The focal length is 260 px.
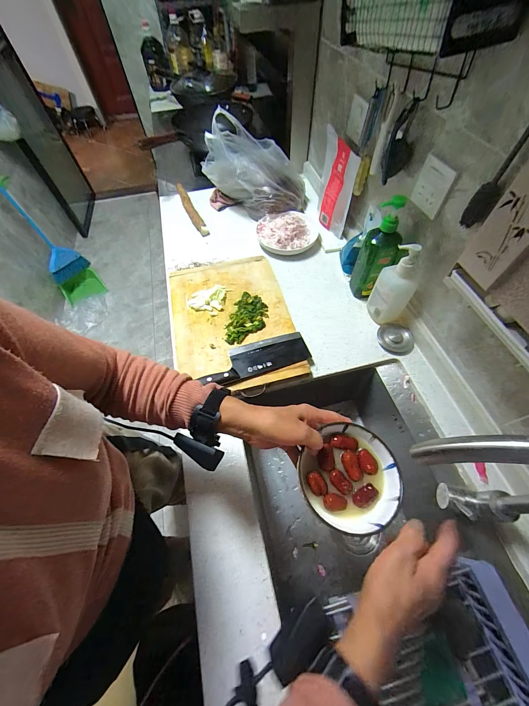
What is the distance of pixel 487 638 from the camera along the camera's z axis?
17.44 inches

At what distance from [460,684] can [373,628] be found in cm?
37.8

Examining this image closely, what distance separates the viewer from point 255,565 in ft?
1.450

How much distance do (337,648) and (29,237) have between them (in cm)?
208.0

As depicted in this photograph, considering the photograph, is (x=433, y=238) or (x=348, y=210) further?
(x=348, y=210)

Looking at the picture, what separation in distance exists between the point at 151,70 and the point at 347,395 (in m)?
1.983

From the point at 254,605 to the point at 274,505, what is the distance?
0.872ft

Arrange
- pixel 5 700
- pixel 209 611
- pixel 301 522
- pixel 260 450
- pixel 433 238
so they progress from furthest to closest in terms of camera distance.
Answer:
pixel 260 450 > pixel 301 522 > pixel 433 238 > pixel 209 611 > pixel 5 700

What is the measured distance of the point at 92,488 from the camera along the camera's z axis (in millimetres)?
250

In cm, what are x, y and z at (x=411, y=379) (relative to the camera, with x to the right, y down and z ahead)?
(33.9, 6.1, 60.7)

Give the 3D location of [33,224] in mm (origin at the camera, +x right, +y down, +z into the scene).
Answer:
(-1265, -704, 1446)

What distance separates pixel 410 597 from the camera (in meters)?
0.264

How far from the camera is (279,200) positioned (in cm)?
85.2

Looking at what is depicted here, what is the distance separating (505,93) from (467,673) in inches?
34.93

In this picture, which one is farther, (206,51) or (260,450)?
(206,51)

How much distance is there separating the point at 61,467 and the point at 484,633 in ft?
2.291

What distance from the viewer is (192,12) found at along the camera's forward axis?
1.439 meters

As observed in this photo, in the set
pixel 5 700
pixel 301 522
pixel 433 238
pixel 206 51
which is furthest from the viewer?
pixel 206 51

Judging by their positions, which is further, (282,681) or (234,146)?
(234,146)

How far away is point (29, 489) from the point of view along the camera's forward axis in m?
0.196

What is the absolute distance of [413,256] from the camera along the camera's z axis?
536 mm

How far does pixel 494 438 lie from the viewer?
0.757ft

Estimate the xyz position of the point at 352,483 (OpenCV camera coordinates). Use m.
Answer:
(0.126, 0.187, 0.379)
